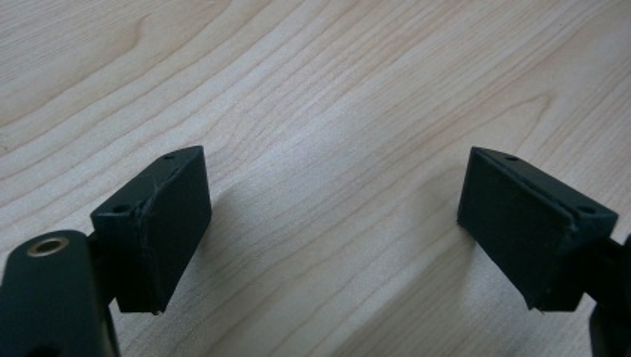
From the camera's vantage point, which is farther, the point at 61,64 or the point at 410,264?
the point at 61,64

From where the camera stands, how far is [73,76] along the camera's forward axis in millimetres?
123

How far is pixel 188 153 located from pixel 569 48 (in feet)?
0.502

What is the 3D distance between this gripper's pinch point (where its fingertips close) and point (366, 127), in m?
0.026

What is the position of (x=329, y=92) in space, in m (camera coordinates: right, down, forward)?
(0.006, -0.032, 0.121)

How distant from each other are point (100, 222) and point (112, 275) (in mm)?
12

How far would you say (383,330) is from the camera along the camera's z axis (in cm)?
9.2

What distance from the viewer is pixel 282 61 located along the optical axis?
4.98 inches

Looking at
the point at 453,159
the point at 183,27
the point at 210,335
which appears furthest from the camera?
the point at 183,27

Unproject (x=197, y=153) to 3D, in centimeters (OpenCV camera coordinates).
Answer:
(-3.3, -0.7, 9.0)

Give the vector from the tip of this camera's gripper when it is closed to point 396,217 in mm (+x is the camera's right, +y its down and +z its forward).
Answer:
(16, 6, -8)

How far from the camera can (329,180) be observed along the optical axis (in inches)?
4.27

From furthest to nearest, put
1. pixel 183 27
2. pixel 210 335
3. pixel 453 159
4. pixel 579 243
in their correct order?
pixel 183 27
pixel 453 159
pixel 210 335
pixel 579 243

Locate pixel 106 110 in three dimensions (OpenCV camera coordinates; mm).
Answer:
(-76, -25, 117)

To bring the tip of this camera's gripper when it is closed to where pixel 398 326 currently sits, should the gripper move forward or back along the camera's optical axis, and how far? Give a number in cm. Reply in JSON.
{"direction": "back", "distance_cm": 2.0}

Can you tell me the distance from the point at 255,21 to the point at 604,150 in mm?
142

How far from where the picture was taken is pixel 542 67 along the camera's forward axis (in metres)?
0.127

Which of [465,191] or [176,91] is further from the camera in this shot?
[176,91]

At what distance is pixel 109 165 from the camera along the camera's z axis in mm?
109

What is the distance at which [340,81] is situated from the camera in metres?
0.124

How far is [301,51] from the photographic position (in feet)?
0.422

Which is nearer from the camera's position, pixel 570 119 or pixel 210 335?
pixel 210 335

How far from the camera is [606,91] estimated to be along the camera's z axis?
12.4 centimetres

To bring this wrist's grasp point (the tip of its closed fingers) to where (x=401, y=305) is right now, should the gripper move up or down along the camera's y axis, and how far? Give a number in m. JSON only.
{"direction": "down", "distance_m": 0.031}

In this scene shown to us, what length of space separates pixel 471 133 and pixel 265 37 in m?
0.088

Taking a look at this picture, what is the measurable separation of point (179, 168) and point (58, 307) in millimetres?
38

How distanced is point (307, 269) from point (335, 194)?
0.085 feet
